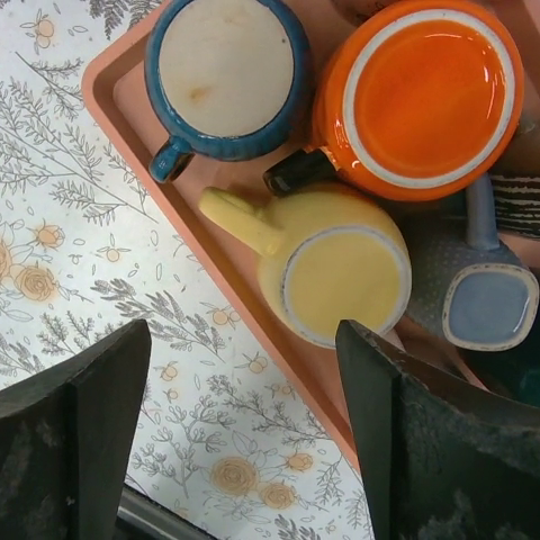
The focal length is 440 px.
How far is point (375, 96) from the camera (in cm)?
18.3
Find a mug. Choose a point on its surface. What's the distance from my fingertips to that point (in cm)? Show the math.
Where the fingertips would meet: pixel (239, 332), depth ≈ 14.9 cm
Mug: pixel (226, 72), depth ≈ 20.1 cm
Forward = object depth − fingertip depth = 20.1 − 14.9 = 5.2 cm
Right of the fingertips ≈ -0.7 cm
Down from the fingertips ≈ -11.2 cm
Straight-line distance = √(forward² + right² + down²) = √(5.2² + (-0.7)² + (-11.2)²) = 12.4 cm
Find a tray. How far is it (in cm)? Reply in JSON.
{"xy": [114, 89], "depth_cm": 26.5}
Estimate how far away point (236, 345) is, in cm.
33.0
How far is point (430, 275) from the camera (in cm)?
21.4
